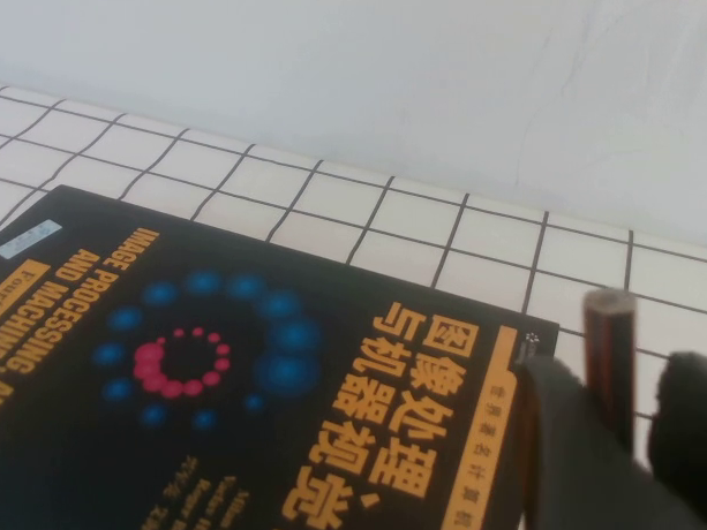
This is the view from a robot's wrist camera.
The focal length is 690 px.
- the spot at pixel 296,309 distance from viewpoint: 12.0 inches.
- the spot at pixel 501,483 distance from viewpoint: 9.7 inches.
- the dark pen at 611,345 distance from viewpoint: 3.7 inches.
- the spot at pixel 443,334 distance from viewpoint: 11.7 inches.
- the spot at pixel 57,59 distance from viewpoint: 18.9 inches.
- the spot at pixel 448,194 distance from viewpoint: 16.8 inches.
